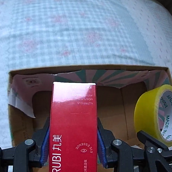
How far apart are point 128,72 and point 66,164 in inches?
6.82

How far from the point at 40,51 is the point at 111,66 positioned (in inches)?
6.79

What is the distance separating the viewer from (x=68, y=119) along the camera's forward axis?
92 mm

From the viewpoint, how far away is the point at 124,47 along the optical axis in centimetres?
31.5

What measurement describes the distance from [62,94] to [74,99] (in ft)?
0.036

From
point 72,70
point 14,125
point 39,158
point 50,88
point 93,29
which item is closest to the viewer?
point 39,158

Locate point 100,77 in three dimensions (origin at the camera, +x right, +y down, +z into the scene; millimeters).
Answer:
(25, -16, 207)

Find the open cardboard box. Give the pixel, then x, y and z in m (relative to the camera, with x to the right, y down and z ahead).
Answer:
(120,111), at (0.083, 0.059, 0.264)

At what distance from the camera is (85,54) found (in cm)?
27.9

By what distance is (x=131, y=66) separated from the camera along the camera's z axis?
186 mm

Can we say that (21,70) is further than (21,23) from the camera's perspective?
No

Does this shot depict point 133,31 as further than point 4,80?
Yes

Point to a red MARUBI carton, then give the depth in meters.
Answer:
(73, 126), 0.090 meters

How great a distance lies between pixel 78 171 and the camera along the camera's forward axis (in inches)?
2.89

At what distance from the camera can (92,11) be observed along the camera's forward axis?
12.90 inches

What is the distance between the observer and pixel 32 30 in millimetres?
261

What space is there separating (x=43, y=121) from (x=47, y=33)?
0.701ft

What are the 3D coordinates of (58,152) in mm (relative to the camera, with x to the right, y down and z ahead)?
(-21, 52, 78)

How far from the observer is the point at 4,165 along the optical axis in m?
0.054
